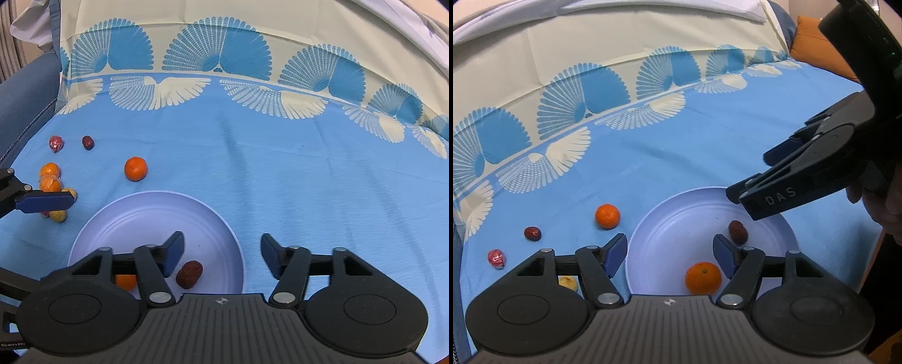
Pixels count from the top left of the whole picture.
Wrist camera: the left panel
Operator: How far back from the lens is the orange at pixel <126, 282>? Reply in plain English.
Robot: 6.9 inches from the camera.
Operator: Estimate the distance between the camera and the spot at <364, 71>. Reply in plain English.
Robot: The depth is 16.8 inches.
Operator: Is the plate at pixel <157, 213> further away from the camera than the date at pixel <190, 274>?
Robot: Yes.
